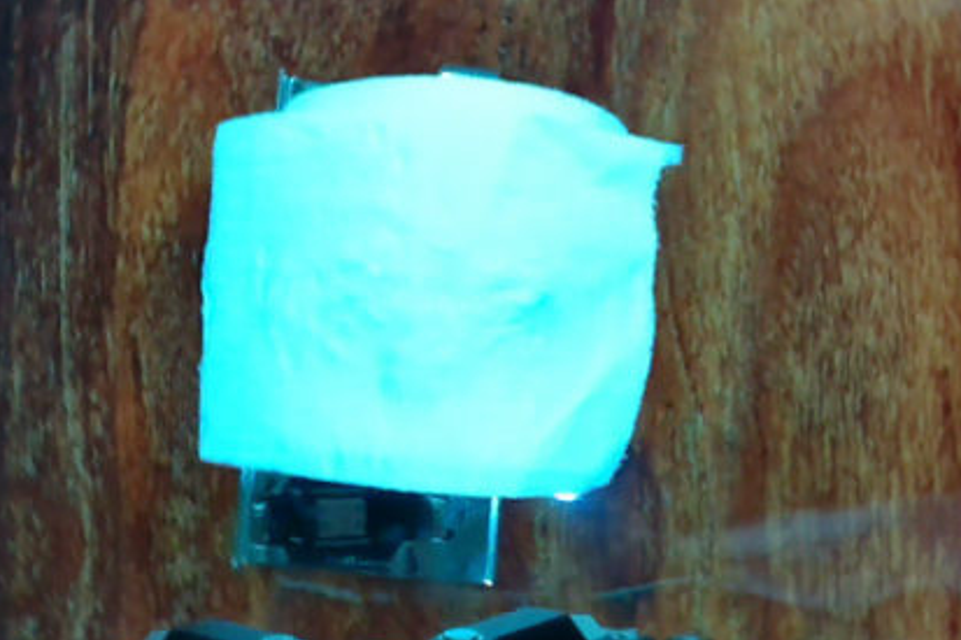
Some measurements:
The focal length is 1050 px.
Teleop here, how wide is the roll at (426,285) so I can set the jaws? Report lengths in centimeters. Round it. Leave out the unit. 14
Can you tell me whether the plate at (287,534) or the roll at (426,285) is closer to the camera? roll
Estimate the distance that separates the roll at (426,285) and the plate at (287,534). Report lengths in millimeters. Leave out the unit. 141
